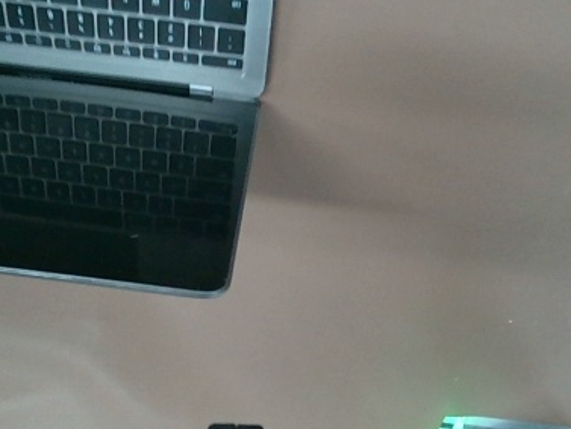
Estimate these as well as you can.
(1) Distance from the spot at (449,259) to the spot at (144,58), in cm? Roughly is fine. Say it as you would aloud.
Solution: Twenty-seven centimetres
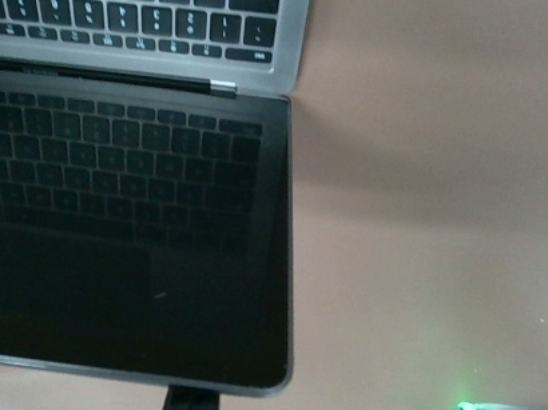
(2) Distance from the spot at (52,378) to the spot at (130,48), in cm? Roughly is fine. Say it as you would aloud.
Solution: Thirty-six centimetres
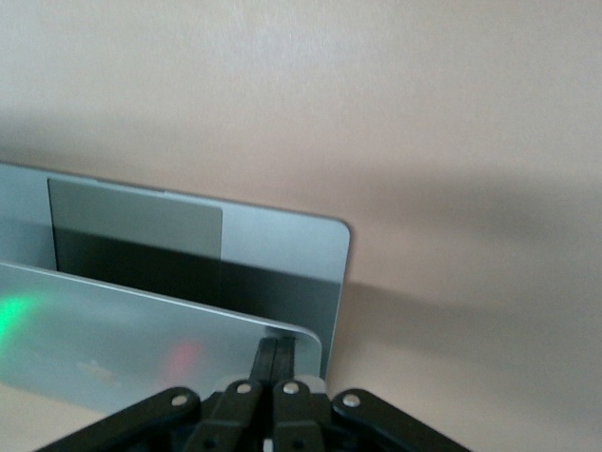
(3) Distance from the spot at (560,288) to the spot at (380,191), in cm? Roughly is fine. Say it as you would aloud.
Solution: Twelve centimetres
